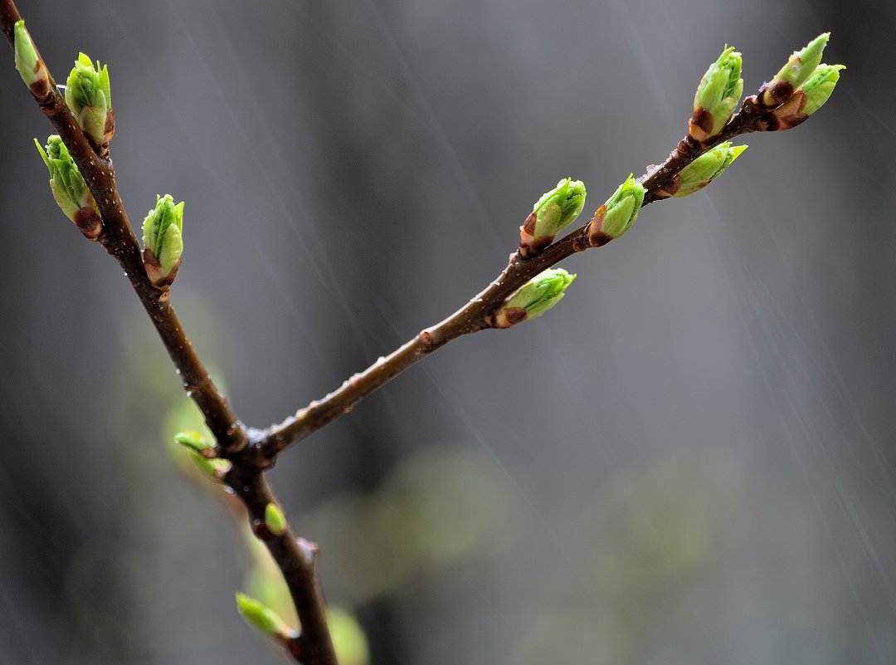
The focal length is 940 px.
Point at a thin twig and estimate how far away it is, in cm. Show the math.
Position in the image: (482, 301)
Endpoints: (264, 452), (758, 108)
Apparent span = sqrt((758 - 264)^2 + (452 - 108)^2) = 602 px
True span ≈ 5.6 cm
Depth = focal length * true span / apparent span = 940 * 5.6 / 602 = 8.7 cm
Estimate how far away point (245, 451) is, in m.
0.090
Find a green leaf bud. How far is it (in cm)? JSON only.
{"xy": [70, 188], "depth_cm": 8.2}
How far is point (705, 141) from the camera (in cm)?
8.2
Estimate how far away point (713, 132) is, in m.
0.082
